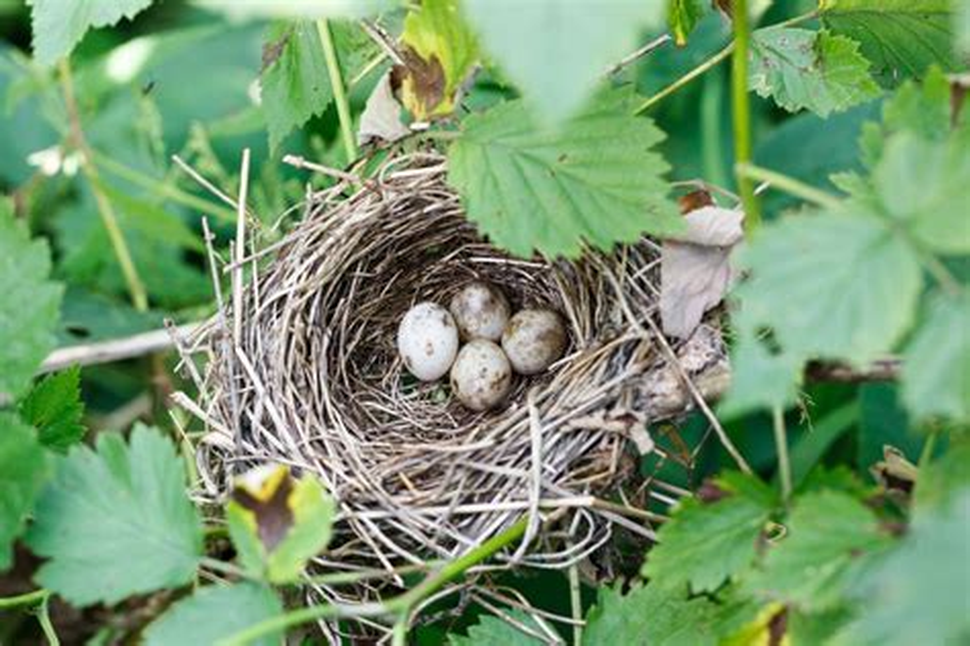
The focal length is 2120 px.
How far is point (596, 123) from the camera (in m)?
0.411
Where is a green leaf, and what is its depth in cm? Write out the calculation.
Location: (563, 178)
Endpoints: (449, 172), (666, 185)
Apparent span = √((666 − 449)² + (185 − 172)²) = 217 px
True span ≈ 4.2 cm
Depth = focal length × true span ÷ apparent span = 2120 × 4.2 ÷ 217 = 41.0 cm
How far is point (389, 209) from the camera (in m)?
0.471
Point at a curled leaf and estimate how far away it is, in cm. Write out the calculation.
Location: (696, 268)
Endpoints: (670, 334), (721, 209)
Apparent span = √((721 − 670)² + (334 − 209)²) = 135 px
True span ≈ 2.7 cm
Depth = focal length × true span ÷ apparent span = 2120 × 2.7 ÷ 135 = 42.4 cm
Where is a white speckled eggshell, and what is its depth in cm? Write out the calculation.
Location: (428, 340)
Endpoints: (426, 303), (428, 381)
Apparent span = √((428 − 426)² + (381 − 303)²) = 78 px
True span ≈ 1.8 cm
Depth = focal length × true span ÷ apparent span = 2120 × 1.8 ÷ 78 = 48.9 cm
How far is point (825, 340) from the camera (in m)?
0.337
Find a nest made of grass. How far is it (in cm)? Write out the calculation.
Location: (416, 434)
Endpoints: (179, 340), (686, 454)
Apparent span = √((686 − 179)² + (454 − 340)²) = 520 px
True span ≈ 11.1 cm
Depth = focal length × true span ÷ apparent span = 2120 × 11.1 ÷ 520 = 45.3 cm
